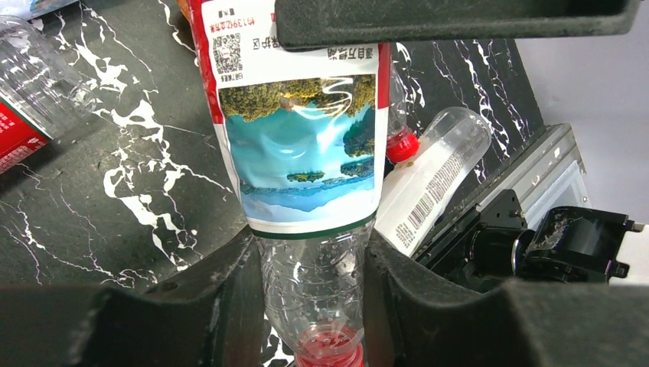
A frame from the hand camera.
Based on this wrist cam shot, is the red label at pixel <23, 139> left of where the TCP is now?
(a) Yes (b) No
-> (a) Yes
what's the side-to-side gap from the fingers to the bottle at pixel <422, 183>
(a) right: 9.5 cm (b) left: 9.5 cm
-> (a) right: 9.5 cm
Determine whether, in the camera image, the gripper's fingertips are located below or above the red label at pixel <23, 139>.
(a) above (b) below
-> (b) below
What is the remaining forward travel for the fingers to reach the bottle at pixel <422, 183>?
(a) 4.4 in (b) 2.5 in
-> (a) 4.4 in
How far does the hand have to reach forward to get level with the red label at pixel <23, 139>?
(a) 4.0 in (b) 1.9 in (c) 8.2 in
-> (b) 1.9 in
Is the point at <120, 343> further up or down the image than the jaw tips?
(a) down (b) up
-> (a) down
